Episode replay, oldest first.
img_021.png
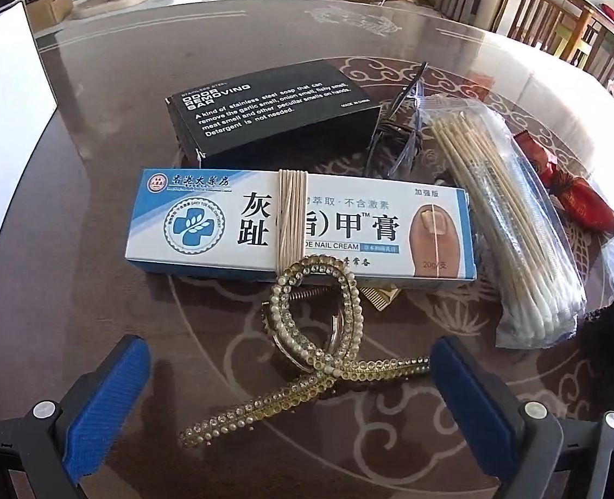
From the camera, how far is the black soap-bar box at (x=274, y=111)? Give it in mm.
From the viewpoint of this photo, the black soap-bar box at (x=274, y=111) is 159 millimeters away.
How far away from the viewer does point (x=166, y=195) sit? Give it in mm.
Along the camera's viewing axis, point (x=166, y=195) is 131 millimeters out.
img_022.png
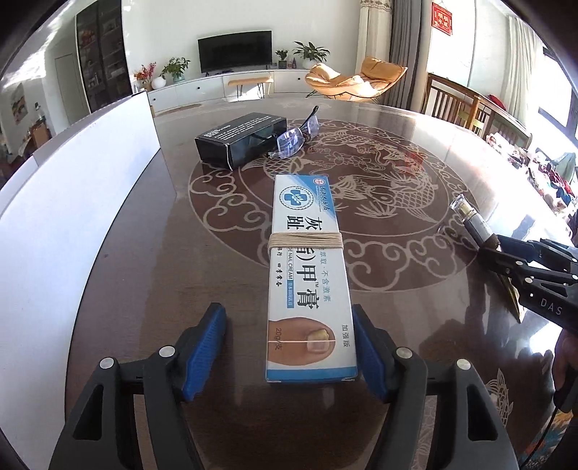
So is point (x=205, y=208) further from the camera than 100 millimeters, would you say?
yes
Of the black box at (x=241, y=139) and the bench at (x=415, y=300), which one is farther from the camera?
Between the bench at (x=415, y=300) and the black box at (x=241, y=139), the greater distance from the camera belongs to the black box.
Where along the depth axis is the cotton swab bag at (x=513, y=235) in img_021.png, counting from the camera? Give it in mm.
In camera coordinates, the cotton swab bag at (x=513, y=235) in img_021.png has a depth of 140 millimeters.
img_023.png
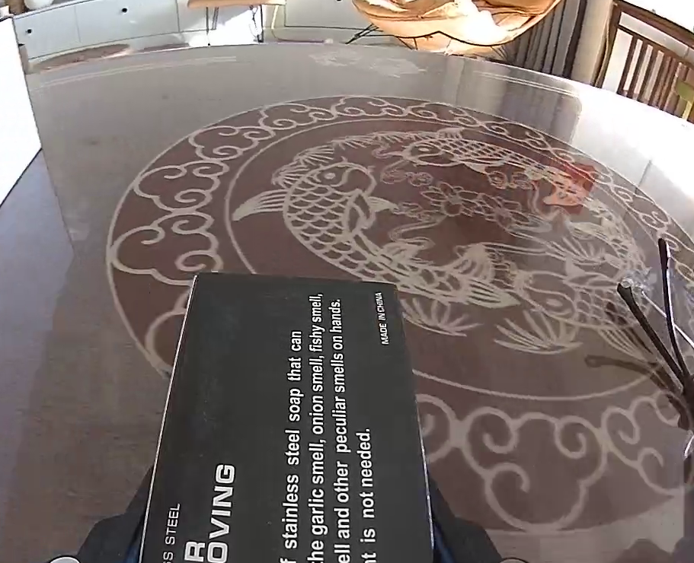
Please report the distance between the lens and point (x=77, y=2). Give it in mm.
The camera is separated from point (x=77, y=2) by 2018 millimeters.
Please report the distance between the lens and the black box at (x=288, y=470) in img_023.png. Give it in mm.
The z-distance from the camera to the black box at (x=288, y=470) in img_023.png is 91 millimeters.
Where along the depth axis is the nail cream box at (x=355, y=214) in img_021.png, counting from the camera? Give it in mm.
The z-distance from the camera to the nail cream box at (x=355, y=214) in img_021.png is 133 millimeters.
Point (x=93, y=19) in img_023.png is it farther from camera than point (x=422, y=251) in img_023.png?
yes
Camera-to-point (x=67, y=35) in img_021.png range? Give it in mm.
Point (x=67, y=35) in img_021.png is at a depth of 294 millimeters.
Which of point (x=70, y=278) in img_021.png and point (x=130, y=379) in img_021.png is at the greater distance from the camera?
As for point (x=70, y=278) in img_021.png and point (x=130, y=379) in img_021.png, the farther away is point (x=70, y=278) in img_021.png.
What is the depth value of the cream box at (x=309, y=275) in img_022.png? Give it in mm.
From the lens, the cream box at (x=309, y=275) in img_022.png is about 113 millimeters away.
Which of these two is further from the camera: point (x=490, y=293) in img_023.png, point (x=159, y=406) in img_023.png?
Between point (x=490, y=293) in img_023.png and point (x=159, y=406) in img_023.png, the more distant from the lens is point (x=490, y=293) in img_023.png.
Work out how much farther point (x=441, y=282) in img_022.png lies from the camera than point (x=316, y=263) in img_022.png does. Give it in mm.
Depth-wise, point (x=441, y=282) in img_022.png exceeds point (x=316, y=263) in img_022.png by 22 millimeters.
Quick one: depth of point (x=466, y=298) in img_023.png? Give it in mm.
The image puts point (x=466, y=298) in img_023.png at a depth of 189 millimeters.
